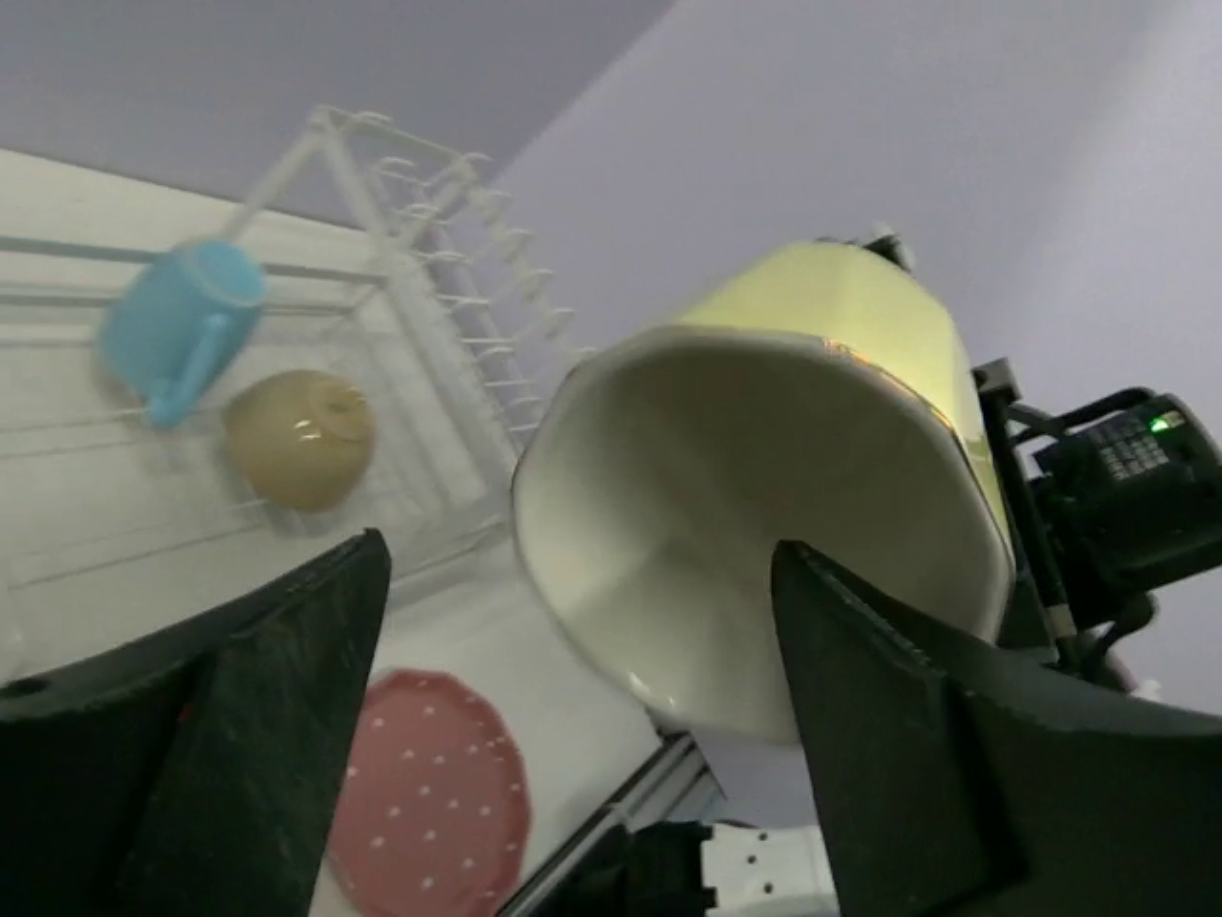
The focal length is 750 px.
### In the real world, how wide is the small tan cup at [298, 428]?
roughly 102 millimetres

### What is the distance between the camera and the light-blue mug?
roughly 483 millimetres

